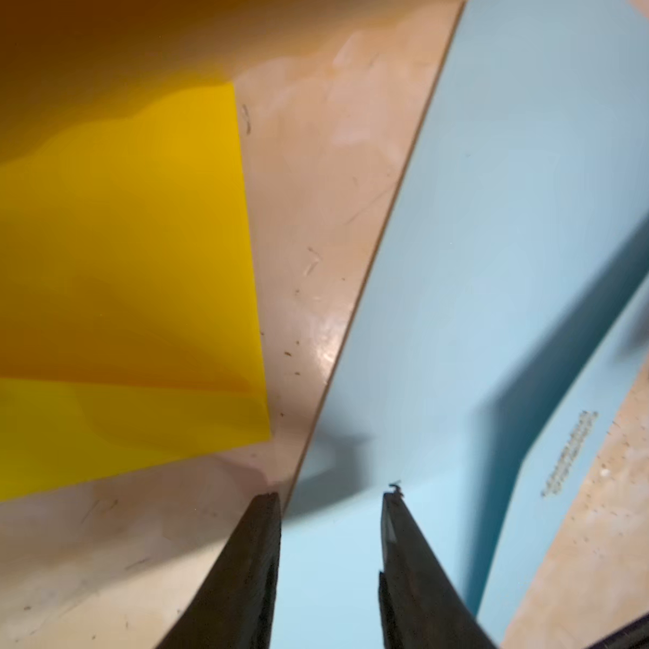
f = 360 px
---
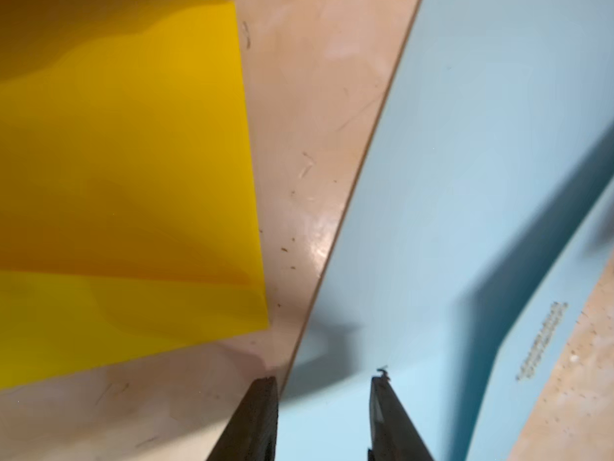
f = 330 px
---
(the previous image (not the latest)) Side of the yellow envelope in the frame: left.
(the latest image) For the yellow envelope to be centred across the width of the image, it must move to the right.
